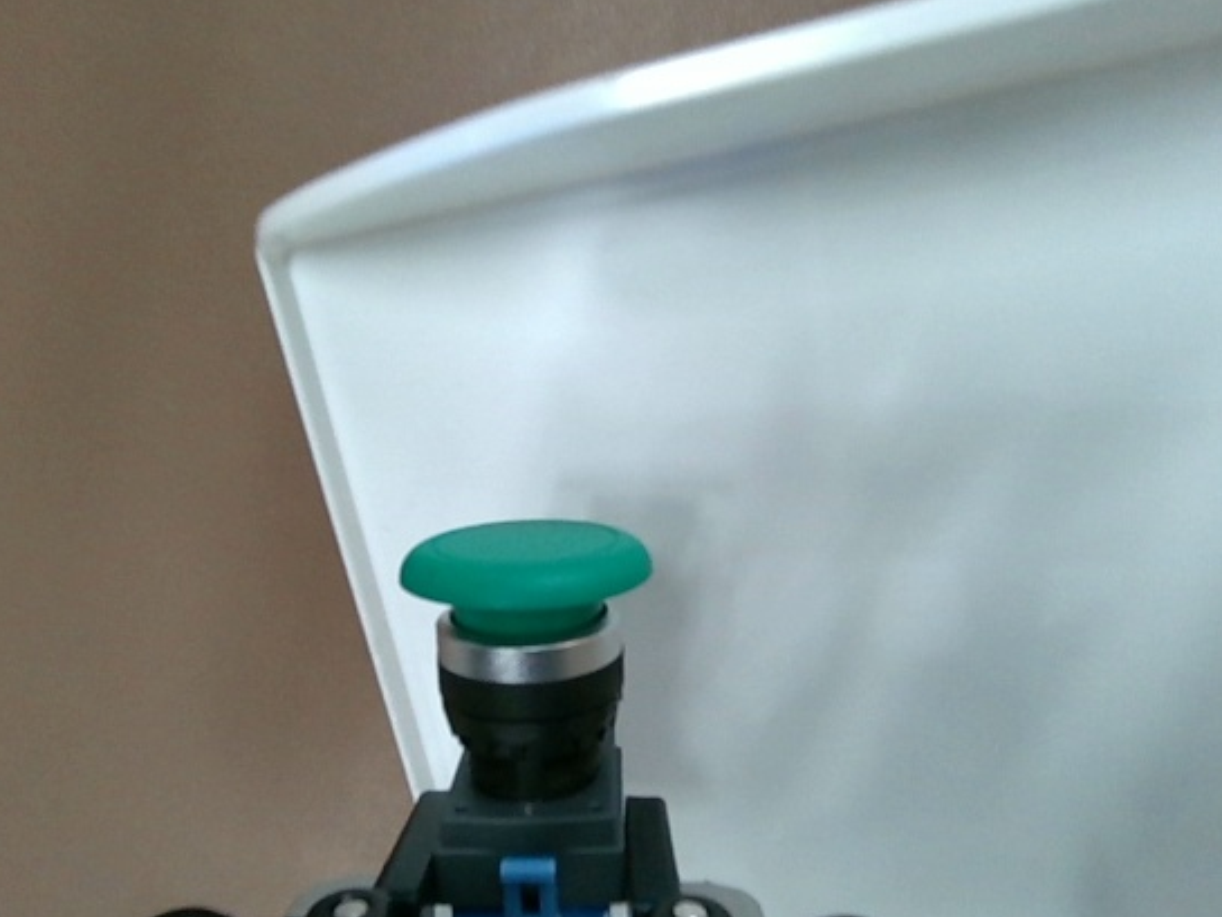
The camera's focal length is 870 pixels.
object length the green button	38 mm
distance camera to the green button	131 mm
